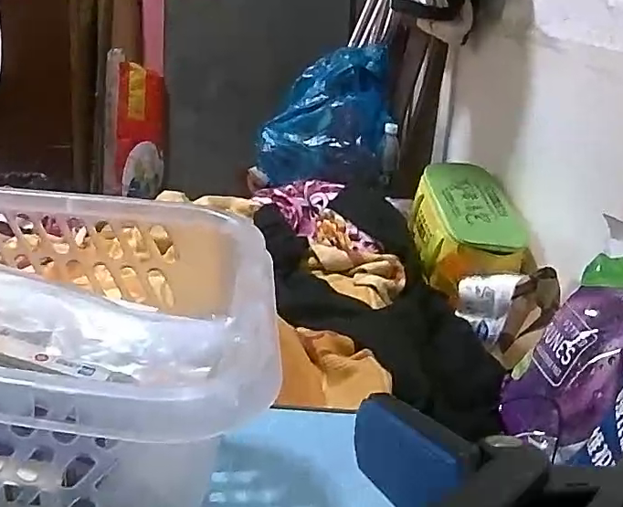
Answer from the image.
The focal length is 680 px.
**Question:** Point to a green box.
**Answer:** (x=468, y=209)

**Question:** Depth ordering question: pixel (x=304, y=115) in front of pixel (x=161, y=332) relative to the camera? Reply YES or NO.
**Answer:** NO

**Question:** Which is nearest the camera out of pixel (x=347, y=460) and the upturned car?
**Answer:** Can't see any upturned car

